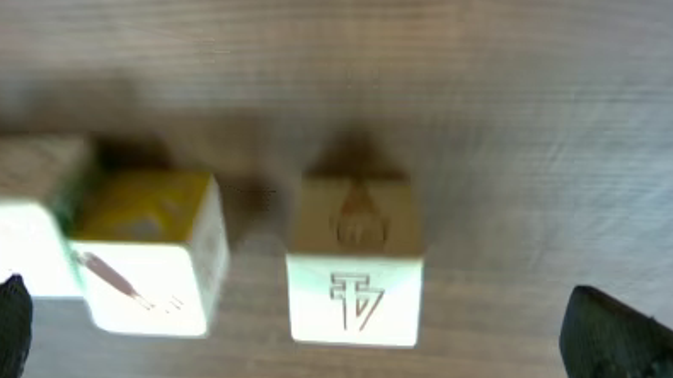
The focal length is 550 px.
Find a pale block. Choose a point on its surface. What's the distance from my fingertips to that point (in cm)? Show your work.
Where the fingertips would meet: pixel (295, 312), depth ≈ 9.5 cm
Pale block: pixel (356, 230), depth ≈ 13.5 cm
Forward = object depth - fingertip depth = 13.5 - 9.5 = 4.0 cm
Right of the fingertips ≈ 1.5 cm
Down from the fingertips ≈ -0.5 cm
Distance = √(forward² + right² + down²) = √(4.0² + 1.5² + (-0.5)²) = 4.3 cm
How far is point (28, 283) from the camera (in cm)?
14.1
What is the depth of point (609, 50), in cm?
12.7
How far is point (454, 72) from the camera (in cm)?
13.3
